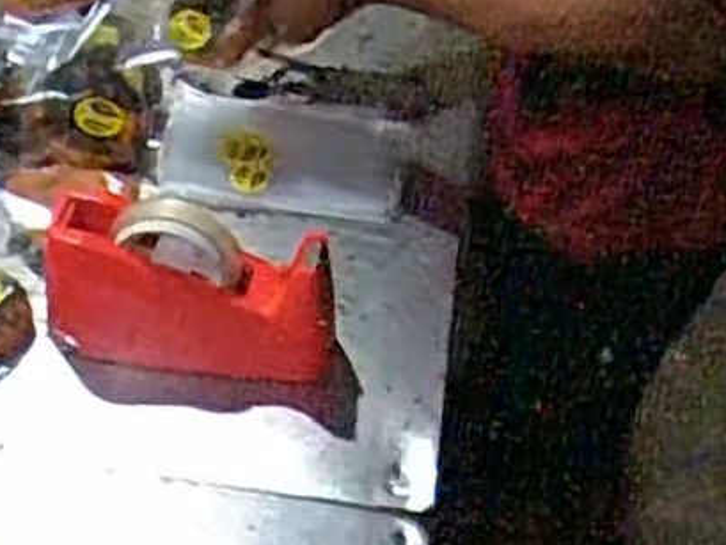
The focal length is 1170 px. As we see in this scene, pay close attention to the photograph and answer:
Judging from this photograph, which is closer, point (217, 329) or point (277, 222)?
point (217, 329)

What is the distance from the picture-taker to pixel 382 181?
97.0cm

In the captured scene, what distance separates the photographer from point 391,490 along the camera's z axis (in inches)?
30.66

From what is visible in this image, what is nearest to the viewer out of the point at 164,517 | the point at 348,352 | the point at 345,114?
the point at 164,517

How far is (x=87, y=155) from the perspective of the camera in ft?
3.087

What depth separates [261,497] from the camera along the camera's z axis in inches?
30.05

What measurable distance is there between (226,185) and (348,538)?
0.336m

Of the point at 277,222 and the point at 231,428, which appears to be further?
the point at 277,222

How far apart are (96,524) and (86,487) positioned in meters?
0.031

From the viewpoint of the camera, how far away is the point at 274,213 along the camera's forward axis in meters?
0.942

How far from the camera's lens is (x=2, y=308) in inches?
32.76

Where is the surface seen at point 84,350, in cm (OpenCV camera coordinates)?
(-19.4, 5.5, 80.7)

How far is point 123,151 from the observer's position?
960 mm

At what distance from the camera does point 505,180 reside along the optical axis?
0.942m

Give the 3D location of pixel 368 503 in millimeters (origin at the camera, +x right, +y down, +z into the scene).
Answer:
(3, 152, 773)

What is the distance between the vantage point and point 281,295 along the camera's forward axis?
2.595 feet

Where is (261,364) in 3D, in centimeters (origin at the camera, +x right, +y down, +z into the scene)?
(-7.0, 6.4, 80.4)

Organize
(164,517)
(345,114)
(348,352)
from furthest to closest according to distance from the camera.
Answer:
(345,114)
(348,352)
(164,517)

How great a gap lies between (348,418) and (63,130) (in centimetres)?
33.9

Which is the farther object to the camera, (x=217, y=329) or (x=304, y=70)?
(x=304, y=70)

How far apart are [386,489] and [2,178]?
0.385 meters

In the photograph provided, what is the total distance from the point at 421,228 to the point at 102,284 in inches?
10.84

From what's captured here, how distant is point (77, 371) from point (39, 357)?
3.4 cm
